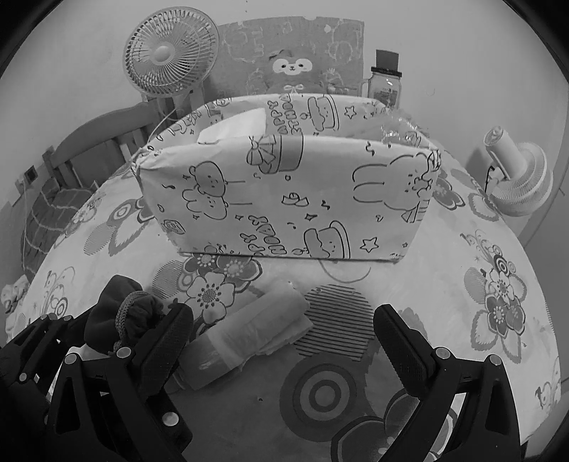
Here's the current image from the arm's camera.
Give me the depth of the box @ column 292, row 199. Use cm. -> Approx. 12.4 cm
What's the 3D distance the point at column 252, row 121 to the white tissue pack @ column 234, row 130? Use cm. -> Approx. 1.7 cm
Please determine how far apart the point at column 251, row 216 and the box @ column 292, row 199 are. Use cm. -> Approx. 2.9 cm
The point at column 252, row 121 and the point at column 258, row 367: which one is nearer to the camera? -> The point at column 258, row 367
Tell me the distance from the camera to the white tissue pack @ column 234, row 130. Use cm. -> Approx. 15.4 cm
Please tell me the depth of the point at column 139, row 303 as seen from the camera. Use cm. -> Approx. 10.4 cm
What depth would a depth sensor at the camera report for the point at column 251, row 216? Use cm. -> Approx. 13.6 cm
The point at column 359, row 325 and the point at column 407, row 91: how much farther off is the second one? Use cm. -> Approx. 30.0 cm
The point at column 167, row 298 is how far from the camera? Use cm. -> Approx. 15.4 cm
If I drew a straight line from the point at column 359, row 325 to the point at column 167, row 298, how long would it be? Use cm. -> Approx. 14.5 cm
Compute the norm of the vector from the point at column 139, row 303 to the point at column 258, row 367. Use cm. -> Approx. 8.1 cm
